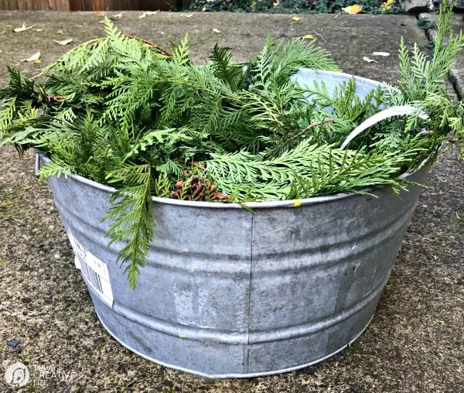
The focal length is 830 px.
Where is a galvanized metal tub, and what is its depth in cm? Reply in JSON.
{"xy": [242, 277], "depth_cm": 107.5}
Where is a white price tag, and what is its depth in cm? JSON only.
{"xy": [92, 270], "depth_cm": 118.9}
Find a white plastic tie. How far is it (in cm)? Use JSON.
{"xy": [383, 117], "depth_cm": 107.2}
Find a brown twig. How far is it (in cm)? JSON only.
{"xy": [151, 45], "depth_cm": 127.4}
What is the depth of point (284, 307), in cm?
111.8
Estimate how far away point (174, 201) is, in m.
1.002
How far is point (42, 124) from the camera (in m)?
1.129
